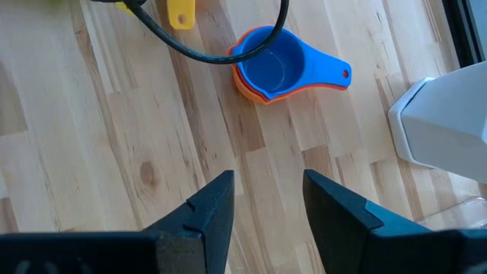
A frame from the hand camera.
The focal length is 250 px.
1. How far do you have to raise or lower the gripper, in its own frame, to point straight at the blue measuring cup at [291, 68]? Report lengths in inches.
1.2 up
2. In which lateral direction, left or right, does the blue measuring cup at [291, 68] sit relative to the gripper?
right
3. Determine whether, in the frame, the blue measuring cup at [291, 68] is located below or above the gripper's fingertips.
above
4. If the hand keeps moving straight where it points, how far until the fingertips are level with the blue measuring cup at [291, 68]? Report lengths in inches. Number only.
8.3
